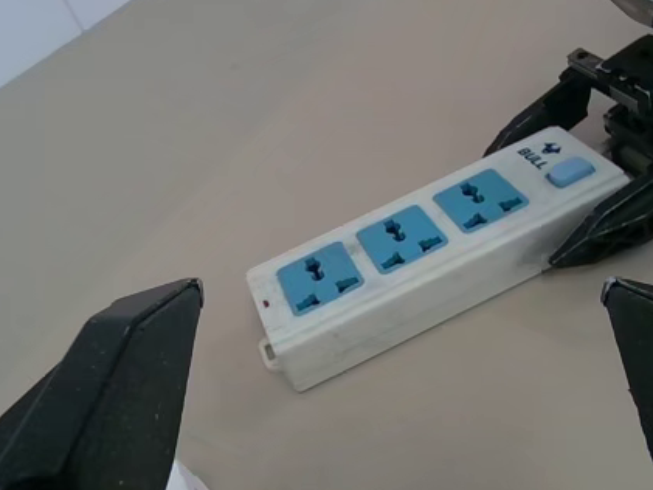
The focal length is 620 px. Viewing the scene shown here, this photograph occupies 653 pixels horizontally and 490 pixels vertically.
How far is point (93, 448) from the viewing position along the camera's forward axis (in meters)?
0.063

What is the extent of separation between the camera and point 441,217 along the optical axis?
284 millimetres

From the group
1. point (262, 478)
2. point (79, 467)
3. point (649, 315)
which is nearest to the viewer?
point (79, 467)

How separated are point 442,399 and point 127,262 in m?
0.225

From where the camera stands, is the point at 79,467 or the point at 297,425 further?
the point at 297,425

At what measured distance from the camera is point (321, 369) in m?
0.269

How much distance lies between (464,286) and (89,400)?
223 mm

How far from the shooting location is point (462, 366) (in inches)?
10.34

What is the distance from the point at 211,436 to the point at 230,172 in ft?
0.677

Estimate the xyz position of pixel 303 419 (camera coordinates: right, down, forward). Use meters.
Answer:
(-0.010, 0.077, 0.268)

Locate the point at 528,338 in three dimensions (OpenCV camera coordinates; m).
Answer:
(0.088, 0.041, 0.264)

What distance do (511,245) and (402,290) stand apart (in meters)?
0.052

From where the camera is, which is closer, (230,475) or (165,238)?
(230,475)

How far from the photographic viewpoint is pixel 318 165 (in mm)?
404

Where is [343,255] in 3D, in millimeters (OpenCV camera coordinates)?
(8, 5, 284)

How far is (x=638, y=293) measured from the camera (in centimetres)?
9.1

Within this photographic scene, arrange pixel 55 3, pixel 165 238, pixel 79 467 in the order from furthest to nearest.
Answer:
1. pixel 55 3
2. pixel 165 238
3. pixel 79 467

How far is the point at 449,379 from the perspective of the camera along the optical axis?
0.260m

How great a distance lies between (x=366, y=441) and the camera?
251 mm

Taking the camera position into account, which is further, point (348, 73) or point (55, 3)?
point (55, 3)

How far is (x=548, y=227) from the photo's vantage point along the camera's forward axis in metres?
0.267

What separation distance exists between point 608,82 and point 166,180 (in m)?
0.298
